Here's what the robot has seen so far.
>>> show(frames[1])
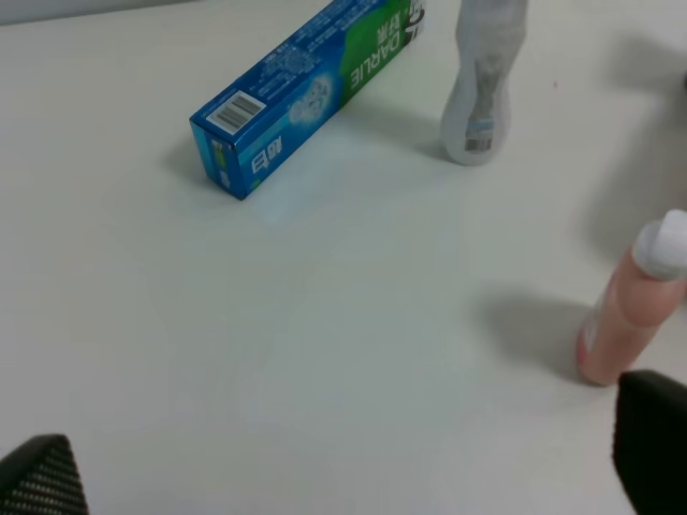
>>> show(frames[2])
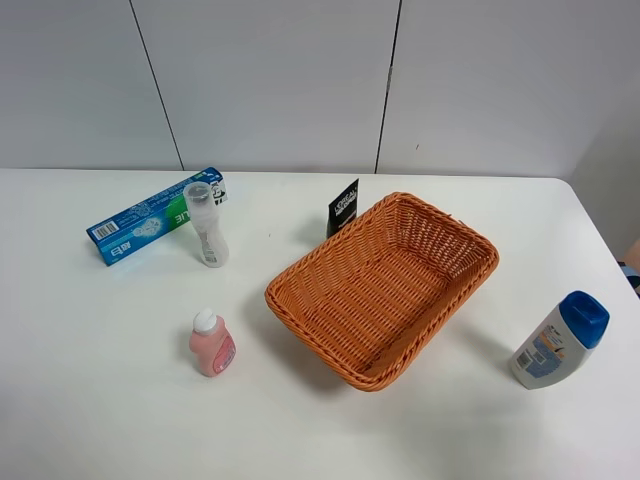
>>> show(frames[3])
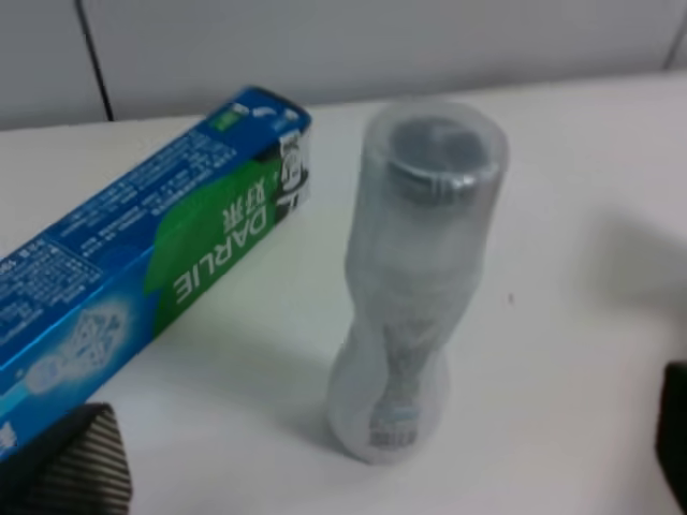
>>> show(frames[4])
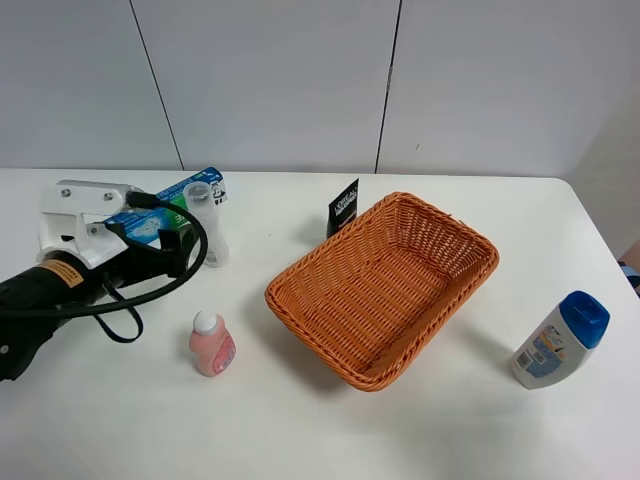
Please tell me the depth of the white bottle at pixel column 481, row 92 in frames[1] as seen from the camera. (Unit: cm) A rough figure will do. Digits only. 42
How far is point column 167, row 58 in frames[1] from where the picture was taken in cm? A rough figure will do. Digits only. 55
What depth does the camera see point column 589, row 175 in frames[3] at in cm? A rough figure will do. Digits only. 49
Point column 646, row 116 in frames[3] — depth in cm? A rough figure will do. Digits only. 56
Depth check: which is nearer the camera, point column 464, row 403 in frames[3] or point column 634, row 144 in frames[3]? point column 464, row 403 in frames[3]
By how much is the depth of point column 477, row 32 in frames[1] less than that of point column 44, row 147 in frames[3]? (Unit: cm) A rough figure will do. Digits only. 7
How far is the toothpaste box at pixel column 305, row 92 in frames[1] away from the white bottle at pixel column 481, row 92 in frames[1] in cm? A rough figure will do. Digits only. 12
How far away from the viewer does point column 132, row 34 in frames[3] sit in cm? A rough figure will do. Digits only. 47
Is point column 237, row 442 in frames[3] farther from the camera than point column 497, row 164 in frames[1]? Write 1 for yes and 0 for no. 0
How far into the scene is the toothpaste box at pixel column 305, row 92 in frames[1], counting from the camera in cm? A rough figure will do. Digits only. 45
